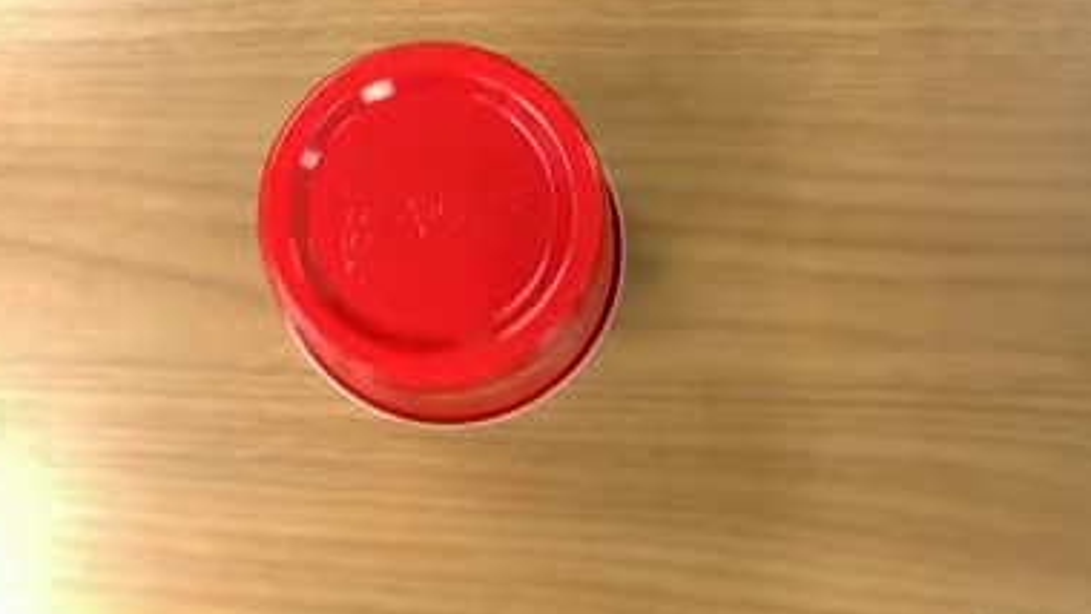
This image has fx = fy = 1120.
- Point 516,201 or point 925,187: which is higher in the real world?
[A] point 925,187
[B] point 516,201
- [B] point 516,201
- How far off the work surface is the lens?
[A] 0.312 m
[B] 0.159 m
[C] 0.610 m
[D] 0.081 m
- [A] 0.312 m
